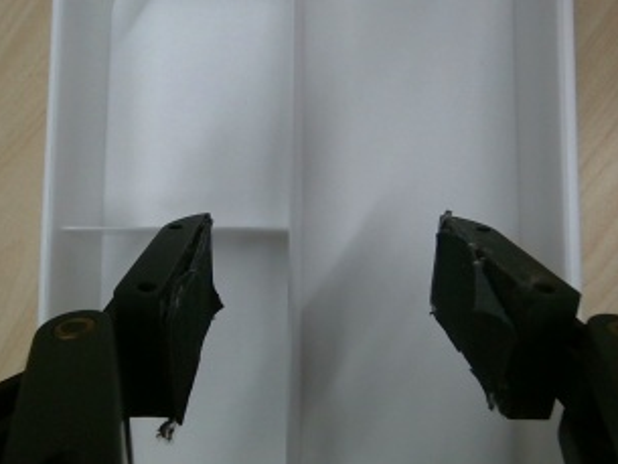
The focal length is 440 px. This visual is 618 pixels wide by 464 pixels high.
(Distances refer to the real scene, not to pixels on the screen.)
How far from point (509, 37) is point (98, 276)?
176 mm

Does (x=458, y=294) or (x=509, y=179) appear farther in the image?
(x=509, y=179)

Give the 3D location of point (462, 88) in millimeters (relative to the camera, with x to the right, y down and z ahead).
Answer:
(55, -52, 160)

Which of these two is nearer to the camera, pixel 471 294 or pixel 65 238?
pixel 471 294

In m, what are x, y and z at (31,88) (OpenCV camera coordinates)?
(-0.111, -0.058, 0.169)

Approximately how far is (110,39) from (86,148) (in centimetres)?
4.6

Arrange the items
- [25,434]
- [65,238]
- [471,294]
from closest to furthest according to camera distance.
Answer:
[25,434] < [471,294] < [65,238]

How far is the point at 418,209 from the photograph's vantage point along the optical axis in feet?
0.527

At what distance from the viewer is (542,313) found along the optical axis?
7.1 cm

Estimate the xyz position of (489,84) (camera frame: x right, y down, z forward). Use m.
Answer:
(0.064, -0.053, 0.159)

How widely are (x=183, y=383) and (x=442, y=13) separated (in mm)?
153

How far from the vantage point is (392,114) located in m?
0.162

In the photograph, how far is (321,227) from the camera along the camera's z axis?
0.163 m

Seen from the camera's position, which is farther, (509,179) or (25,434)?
(509,179)

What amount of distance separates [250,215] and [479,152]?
8.6 cm

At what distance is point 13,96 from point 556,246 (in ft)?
0.679

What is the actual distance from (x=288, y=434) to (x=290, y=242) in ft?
0.229

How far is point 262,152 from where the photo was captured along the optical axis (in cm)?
16.5

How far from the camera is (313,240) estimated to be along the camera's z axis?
163 millimetres

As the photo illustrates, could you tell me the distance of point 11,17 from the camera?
170mm

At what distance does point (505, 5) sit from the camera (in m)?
0.160

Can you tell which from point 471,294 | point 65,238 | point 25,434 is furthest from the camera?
point 65,238

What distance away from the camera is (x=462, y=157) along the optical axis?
160 millimetres
